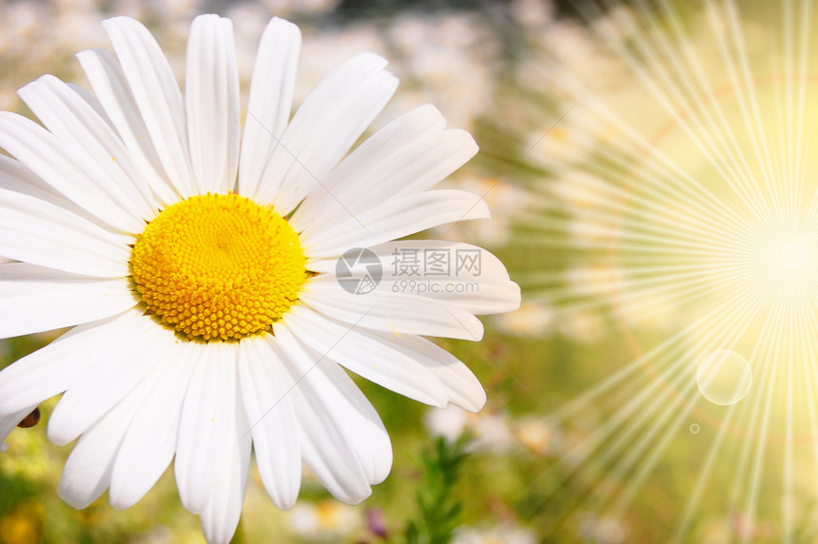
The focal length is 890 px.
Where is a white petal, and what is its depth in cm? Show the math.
Pixel: (438, 276)
Edge pixels: (311, 261), (518, 287)
Apparent size = sqrt((518 - 311)^2 + (287 - 261)^2) = 209 px
True size: about 1.9 cm
Depth = focal length * true size / apparent size = 890 * 1.9 / 209 = 8.1 cm
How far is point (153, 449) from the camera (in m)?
0.072
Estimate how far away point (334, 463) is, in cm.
7.3
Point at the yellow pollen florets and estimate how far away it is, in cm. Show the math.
Pixel: (218, 267)
Edge pixels: (130, 263), (305, 269)
Apparent size = sqrt((305 - 130)^2 + (269 - 263)^2) = 175 px
True size: about 1.6 cm
Depth = focal length * true size / apparent size = 890 * 1.6 / 175 = 8.1 cm
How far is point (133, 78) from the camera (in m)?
0.082
